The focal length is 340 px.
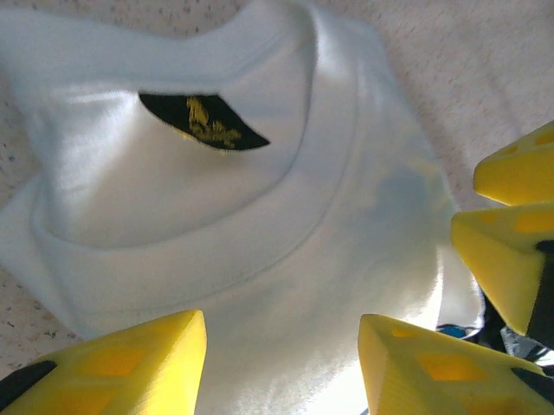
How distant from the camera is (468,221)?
0.388ft

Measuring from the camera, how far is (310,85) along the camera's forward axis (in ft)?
0.54

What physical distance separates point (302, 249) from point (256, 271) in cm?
2.2

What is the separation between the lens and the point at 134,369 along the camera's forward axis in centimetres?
6.3

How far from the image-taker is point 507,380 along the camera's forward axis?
0.195 feet

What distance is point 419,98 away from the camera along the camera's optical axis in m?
0.27

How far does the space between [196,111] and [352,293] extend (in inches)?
3.86

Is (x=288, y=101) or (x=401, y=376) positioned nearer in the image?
(x=401, y=376)

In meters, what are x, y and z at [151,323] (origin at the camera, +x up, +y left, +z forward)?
(-0.028, 0.030, 0.082)

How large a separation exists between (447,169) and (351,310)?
7.58 inches

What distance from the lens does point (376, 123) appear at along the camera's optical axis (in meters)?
0.17

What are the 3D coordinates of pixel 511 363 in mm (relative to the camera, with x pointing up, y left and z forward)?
(-30, -45, 65)

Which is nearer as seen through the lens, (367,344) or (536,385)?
(536,385)

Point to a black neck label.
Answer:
(203, 121)

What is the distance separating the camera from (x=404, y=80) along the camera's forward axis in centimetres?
26.3

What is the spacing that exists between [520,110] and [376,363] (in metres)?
0.37

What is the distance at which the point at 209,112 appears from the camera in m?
0.13

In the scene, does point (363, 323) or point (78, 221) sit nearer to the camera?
point (363, 323)
